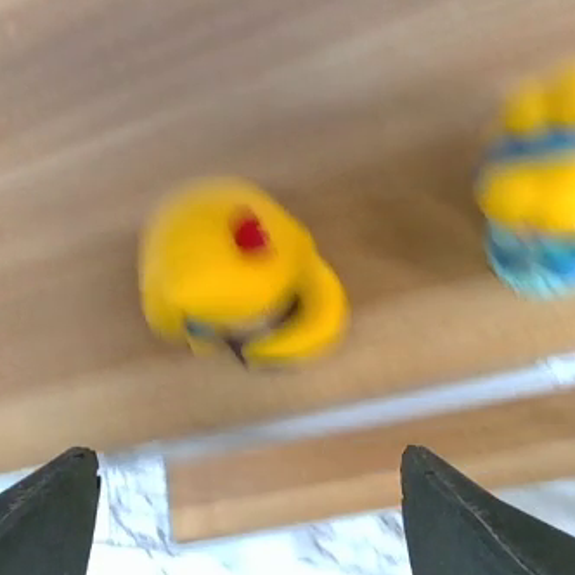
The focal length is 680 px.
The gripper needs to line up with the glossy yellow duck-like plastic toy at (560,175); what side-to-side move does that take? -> right 2.3 inches
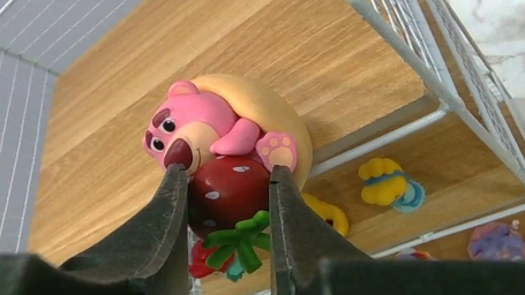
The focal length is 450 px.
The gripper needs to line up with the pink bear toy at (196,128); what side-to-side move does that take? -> left 0.5 inches
